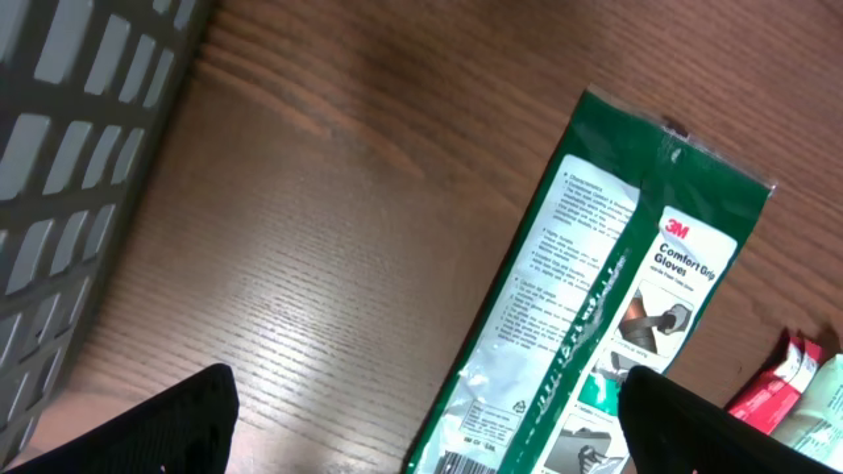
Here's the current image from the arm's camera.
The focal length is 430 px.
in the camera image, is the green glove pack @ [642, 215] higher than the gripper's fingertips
Yes.
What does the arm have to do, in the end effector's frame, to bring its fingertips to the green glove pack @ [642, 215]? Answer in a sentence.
Shift 130 mm to the right, 27 mm down and 163 mm forward.
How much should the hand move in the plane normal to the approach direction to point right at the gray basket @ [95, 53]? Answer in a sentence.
In the end effector's frame, pointing the fingers straight at the gray basket @ [95, 53] calls for a shift of 104 mm to the left and 66 mm up.
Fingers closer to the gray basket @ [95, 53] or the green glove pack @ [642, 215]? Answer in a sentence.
It would be the gray basket.
